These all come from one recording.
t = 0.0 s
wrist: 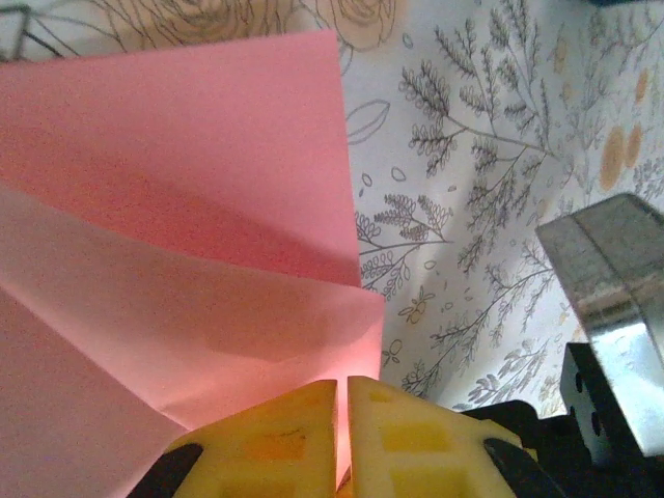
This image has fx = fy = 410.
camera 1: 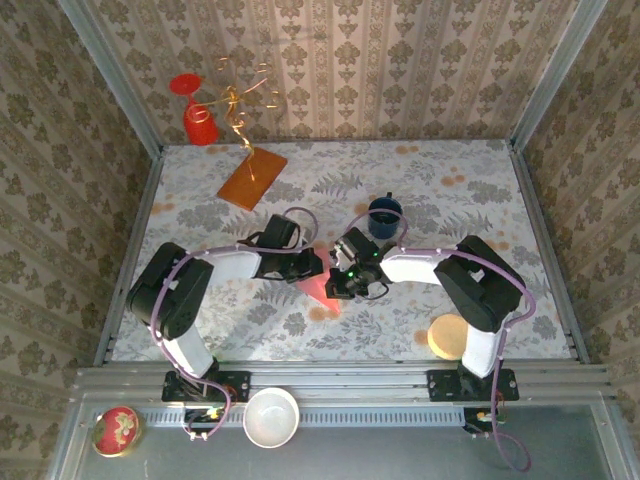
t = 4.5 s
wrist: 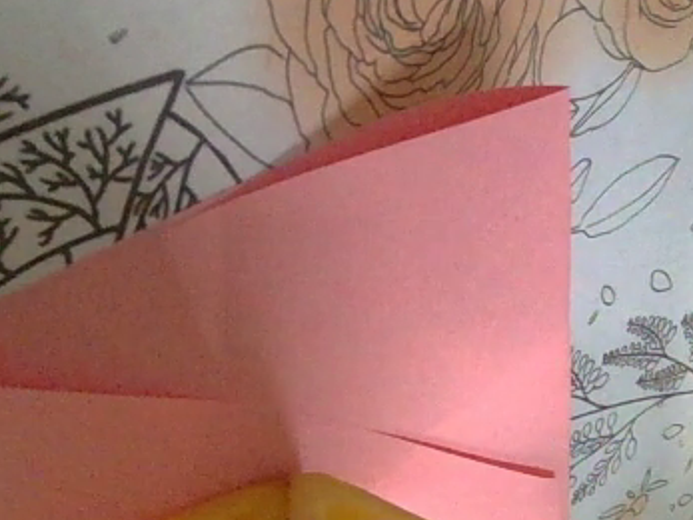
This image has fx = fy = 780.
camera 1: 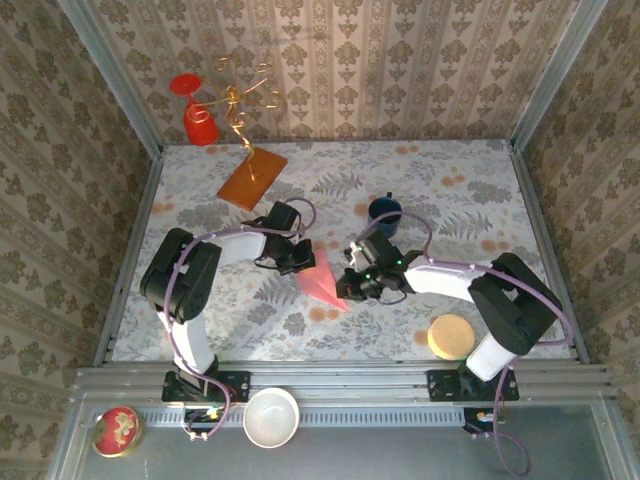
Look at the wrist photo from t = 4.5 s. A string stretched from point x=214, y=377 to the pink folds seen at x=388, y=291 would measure 0.9 in.
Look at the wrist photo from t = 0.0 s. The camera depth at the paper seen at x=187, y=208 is 3.1 in.
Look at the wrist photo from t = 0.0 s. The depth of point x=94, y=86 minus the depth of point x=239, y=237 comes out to -0.9 in.
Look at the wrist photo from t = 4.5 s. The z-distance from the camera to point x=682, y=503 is 6.4 in.
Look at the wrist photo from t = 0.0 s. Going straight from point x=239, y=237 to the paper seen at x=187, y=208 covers 0.5 in.
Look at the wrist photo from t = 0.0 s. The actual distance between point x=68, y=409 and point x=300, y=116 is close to 2.9 in.
